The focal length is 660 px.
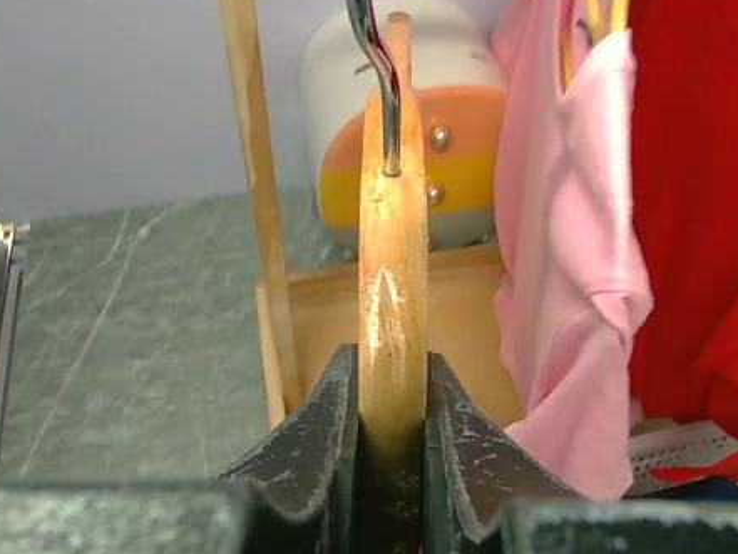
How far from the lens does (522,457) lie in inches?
3.73

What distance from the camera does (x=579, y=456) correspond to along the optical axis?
32.6 cm

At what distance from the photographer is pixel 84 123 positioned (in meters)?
0.731

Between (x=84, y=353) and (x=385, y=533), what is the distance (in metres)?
0.684

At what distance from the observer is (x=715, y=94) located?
1.491 ft

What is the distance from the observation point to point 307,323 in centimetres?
73.0

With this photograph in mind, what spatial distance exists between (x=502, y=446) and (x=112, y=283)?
73.8 centimetres

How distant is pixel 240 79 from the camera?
1.130 feet

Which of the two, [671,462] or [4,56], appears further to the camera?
[4,56]

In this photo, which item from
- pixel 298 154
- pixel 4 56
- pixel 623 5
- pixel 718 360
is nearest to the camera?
pixel 623 5

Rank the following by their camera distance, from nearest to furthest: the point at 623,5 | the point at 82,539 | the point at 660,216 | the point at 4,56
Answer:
the point at 82,539 → the point at 623,5 → the point at 660,216 → the point at 4,56

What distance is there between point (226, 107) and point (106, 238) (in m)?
0.220

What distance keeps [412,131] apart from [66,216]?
0.811 metres

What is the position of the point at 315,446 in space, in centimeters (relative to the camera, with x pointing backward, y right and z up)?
(-9.4, -0.8, -2.4)

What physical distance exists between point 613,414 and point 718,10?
31.0 cm

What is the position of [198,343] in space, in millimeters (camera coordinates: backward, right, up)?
(-721, -185, -73)

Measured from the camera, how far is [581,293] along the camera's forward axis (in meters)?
0.307

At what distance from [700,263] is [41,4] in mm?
624

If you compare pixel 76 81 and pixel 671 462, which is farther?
pixel 76 81

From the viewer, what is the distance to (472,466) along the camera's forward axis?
0.089 metres

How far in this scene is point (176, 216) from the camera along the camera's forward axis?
83.0 centimetres

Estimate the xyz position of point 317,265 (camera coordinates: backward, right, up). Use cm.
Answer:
(-79.0, -6.1, 1.4)

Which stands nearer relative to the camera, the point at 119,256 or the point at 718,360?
the point at 718,360
